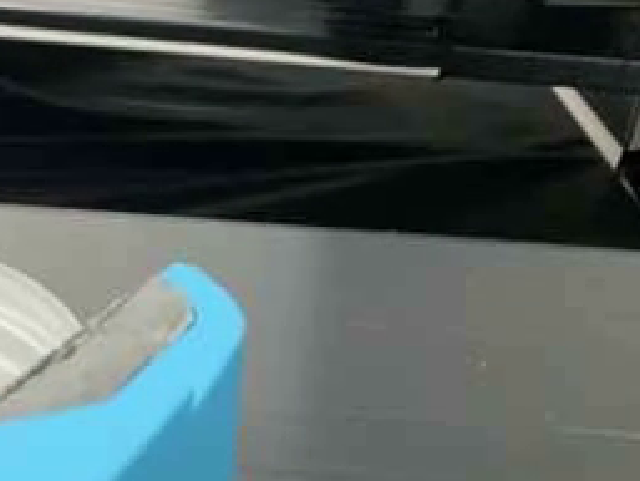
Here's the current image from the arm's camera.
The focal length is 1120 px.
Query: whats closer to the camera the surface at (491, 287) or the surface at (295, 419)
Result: surface at (295, 419)
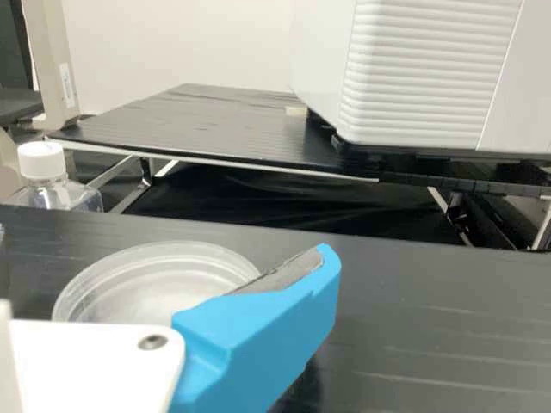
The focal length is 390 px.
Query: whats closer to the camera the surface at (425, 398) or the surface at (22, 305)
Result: surface at (425, 398)
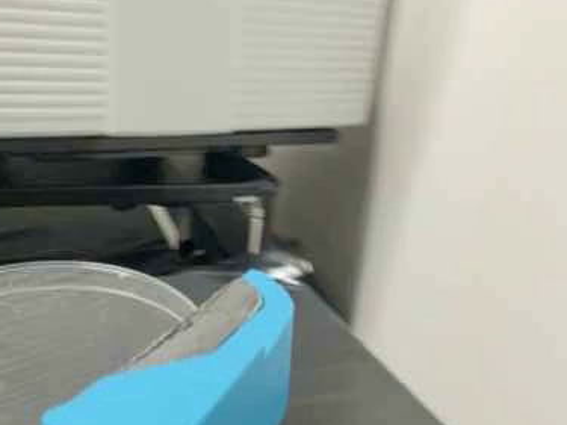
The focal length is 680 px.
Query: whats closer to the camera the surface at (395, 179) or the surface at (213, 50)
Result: surface at (213, 50)
